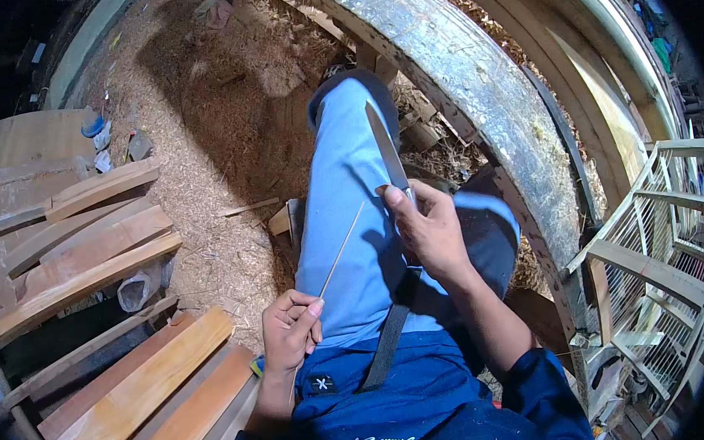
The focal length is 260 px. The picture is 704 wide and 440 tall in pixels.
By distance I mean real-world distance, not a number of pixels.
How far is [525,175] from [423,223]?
149 millimetres

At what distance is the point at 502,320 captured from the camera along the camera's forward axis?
0.897ft

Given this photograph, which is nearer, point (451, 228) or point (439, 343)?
point (451, 228)

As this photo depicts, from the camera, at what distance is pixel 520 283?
0.743 metres

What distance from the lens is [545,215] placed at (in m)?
0.256

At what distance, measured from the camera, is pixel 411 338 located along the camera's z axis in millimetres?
308

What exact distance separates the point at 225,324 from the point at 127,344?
0.677 metres

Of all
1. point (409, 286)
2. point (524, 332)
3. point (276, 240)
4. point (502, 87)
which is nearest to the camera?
point (502, 87)

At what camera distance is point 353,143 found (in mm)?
312

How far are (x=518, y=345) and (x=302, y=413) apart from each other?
0.327m

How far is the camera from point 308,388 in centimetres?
33.1

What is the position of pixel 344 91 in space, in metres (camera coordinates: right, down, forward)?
(-0.008, -0.176, 0.317)

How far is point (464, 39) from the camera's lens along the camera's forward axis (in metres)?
0.240

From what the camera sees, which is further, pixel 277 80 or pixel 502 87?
pixel 277 80

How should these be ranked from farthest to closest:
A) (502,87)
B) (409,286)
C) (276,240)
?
(276,240)
(409,286)
(502,87)

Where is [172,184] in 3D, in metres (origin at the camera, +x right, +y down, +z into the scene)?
(-0.749, -0.159, 0.866)

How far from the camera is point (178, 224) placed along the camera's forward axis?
863 millimetres

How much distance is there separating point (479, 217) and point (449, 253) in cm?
22.6

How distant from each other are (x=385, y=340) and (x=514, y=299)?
0.555 meters

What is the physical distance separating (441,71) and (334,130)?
15.9 cm

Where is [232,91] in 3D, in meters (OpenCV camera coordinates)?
(-0.474, -0.529, 0.852)

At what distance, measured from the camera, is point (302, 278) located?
346mm

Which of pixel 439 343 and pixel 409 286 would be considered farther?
pixel 409 286
